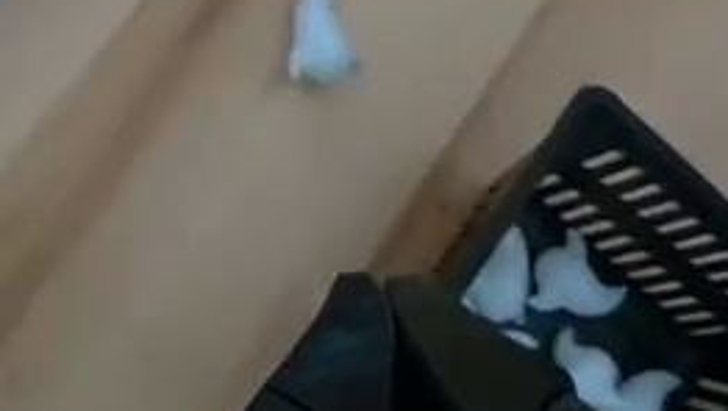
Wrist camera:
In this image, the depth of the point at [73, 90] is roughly 228 mm.
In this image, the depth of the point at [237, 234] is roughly 240 mm.
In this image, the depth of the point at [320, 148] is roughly 250 mm.
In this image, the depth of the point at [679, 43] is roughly 297 mm.
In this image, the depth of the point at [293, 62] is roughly 243 mm.
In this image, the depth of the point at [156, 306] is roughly 231 mm.
